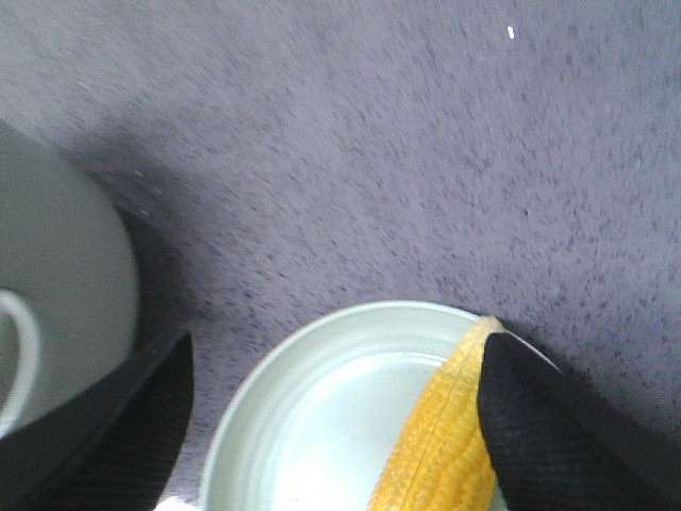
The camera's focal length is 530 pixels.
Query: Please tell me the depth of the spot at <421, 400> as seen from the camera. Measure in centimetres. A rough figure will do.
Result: I'd say 24 cm.
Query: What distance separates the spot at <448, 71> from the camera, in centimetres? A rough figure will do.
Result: Its depth is about 36 cm.
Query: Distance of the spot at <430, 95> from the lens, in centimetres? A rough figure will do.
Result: Close to 36 cm.
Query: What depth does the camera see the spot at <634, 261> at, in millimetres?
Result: The depth is 286 mm.
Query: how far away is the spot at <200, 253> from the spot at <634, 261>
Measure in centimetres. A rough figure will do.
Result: Around 26 cm, point to point.
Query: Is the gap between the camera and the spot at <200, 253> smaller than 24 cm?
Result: No.
